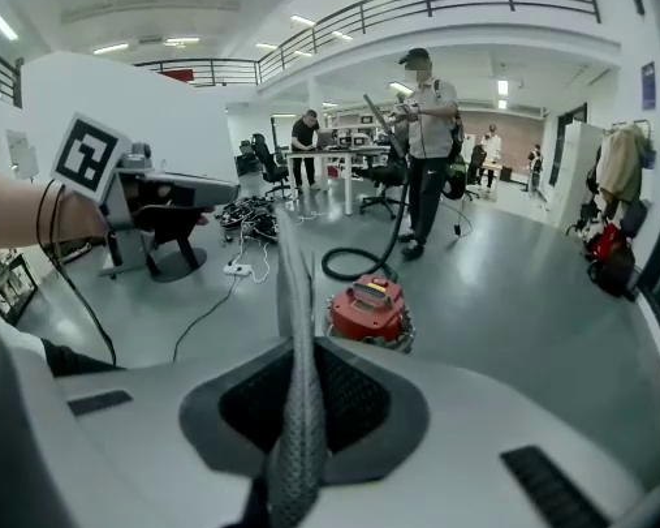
Find the depth of the person near 425,157. Give it in feet. 4.2 ft
What's the as-the-crow-flies distance from the surface at 300,205 to the surface at 421,249? Give it in feet. 6.1 ft
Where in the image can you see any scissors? can't see any scissors
What's the range from the camera to the surface at 352,321? Give it in feet. 1.8 ft
